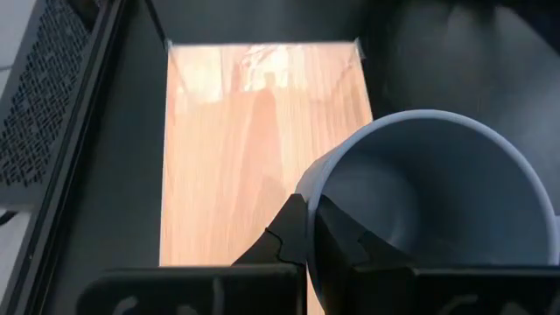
Which one is closer up, the spot at (222,228) or the spot at (445,224)?
=> the spot at (445,224)
The spot at (398,171) is it farther from camera than the spot at (542,228)?
=> yes
Depth estimate for the spot at (233,117), please. Measure in inches.
=> 10.0 inches
Give me the direct distance from the spot at (445,224) to the spot at (398,171). Measure in inches.
=> 1.3 inches
Please compute the straight-line distance between the spot at (542,228) and the spot at (269,179). Measure in inches.
=> 6.9 inches
Can you tell if the spot at (269,179) is more than 4.5 inches away from the camera?
=> yes
